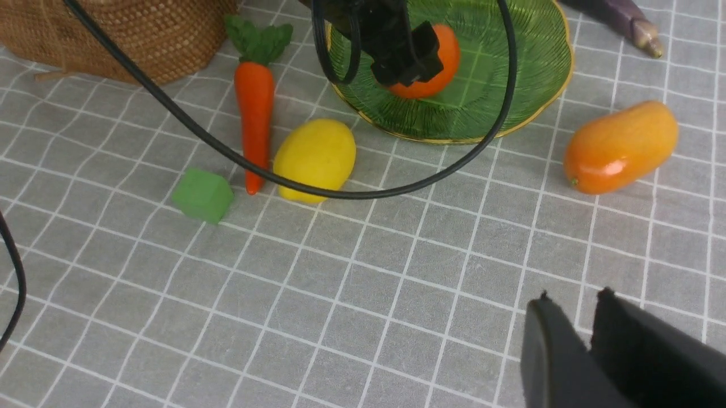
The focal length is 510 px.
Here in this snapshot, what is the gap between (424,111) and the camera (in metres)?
0.533

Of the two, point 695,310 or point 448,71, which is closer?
point 695,310

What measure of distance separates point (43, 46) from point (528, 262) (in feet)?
1.820

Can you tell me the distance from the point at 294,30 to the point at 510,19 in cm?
24.8

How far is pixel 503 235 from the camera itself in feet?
1.520

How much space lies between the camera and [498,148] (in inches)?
20.04

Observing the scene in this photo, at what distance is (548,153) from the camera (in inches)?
19.81

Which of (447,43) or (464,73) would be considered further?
(464,73)

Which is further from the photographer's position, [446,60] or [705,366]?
[446,60]

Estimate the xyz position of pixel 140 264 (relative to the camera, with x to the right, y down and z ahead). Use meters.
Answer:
(-0.213, 0.046, 0.469)

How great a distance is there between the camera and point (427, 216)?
47.7 centimetres

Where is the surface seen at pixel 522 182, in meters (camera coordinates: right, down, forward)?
(0.141, -0.030, 0.489)

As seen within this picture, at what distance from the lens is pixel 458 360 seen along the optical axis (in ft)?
1.356

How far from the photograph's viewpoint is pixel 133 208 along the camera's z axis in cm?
49.9

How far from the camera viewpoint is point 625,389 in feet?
0.307

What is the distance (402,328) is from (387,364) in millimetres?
32

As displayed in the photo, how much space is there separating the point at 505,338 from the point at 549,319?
1.111 ft
